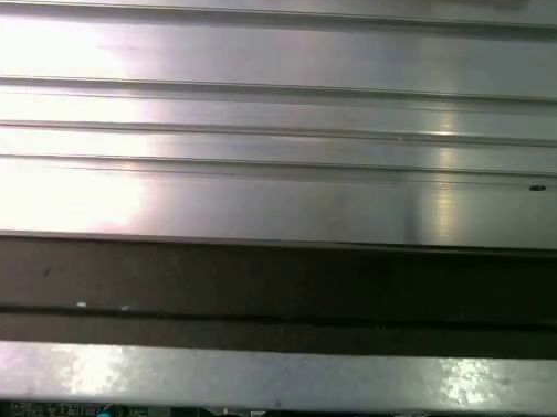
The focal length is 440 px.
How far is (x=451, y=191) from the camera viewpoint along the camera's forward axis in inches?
9.16

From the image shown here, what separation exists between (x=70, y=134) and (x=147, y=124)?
4.1 cm

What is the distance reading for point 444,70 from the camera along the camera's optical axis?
0.23 meters

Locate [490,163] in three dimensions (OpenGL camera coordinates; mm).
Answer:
(114, 24, -232)

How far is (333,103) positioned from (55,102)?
14.6 centimetres

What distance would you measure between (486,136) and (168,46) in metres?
0.18

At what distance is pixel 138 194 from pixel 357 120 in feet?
0.40

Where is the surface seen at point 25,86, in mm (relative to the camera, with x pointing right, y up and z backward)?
(-131, 64, -233)

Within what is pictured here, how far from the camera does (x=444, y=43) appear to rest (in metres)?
0.23

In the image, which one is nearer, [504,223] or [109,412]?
[109,412]

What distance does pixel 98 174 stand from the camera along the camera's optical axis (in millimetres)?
236

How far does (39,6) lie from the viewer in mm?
233

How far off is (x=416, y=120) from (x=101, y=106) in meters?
0.17

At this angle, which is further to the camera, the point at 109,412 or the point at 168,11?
the point at 168,11

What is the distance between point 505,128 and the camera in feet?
0.76

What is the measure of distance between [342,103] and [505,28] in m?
0.10

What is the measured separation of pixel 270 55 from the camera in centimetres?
23.1

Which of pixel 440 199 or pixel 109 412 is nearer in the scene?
pixel 109 412

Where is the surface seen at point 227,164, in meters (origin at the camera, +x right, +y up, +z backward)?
(-0.027, 0.023, -0.236)

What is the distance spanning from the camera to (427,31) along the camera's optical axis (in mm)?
230

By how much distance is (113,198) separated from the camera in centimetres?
23.6
